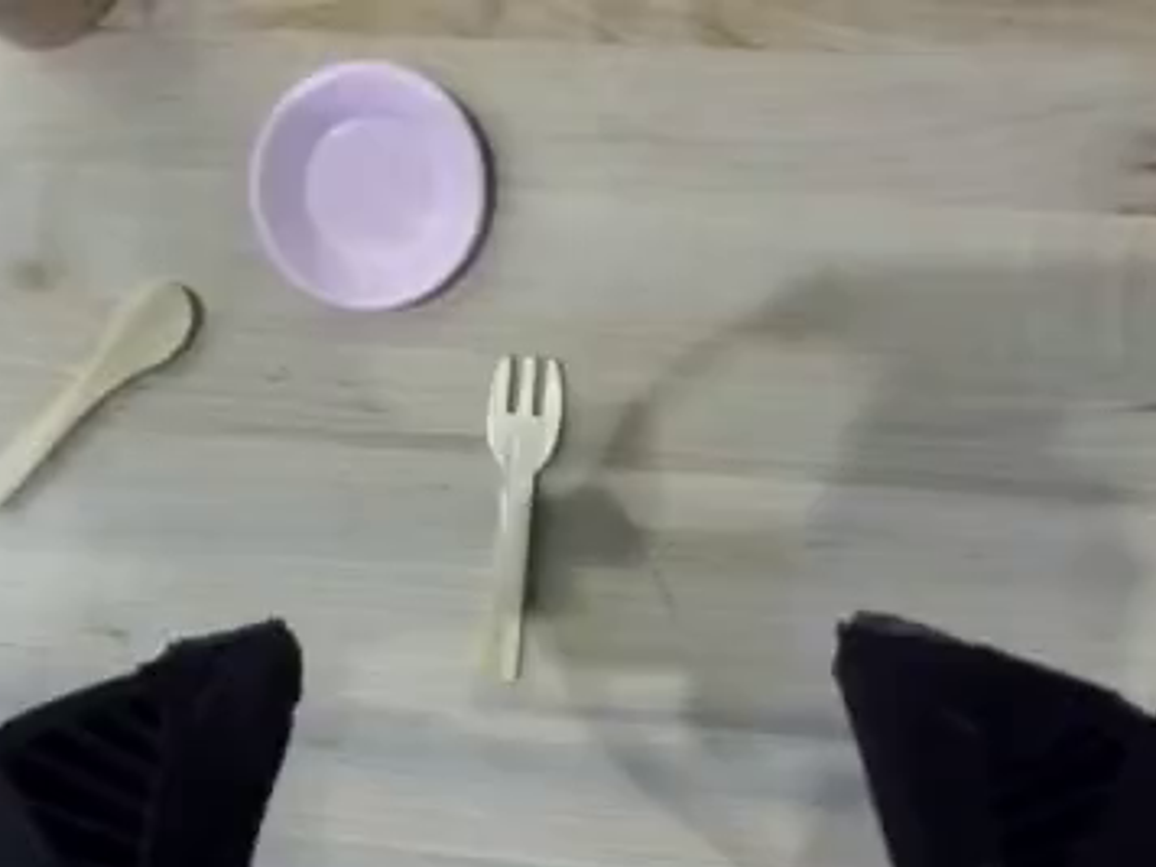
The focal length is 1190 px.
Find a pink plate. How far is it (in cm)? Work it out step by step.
Pixel: (368, 163)
Edges: (368, 63), (368, 310)
Size in the image = 310 − 63 = 247 px
Actual size ≈ 7.9 cm
Distance from the camera = focal length × actual size ÷ size in the image = 1190 × 7.9 ÷ 247 = 38.1 cm
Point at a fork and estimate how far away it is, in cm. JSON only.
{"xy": [527, 391], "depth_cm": 40.3}
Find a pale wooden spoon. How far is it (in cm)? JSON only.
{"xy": [150, 326], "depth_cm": 41.3}
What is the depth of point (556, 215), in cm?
39.5
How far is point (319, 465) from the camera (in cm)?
41.7
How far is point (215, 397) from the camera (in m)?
0.419
